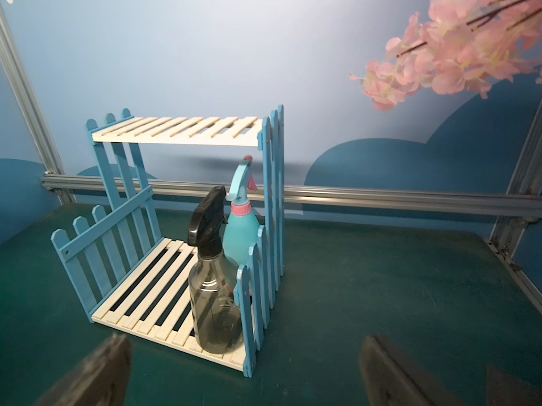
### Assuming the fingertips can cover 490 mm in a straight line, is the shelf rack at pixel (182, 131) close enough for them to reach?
Yep

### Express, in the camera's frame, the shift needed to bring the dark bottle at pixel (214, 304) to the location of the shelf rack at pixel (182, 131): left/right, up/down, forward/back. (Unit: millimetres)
52 left, 226 up and 42 forward

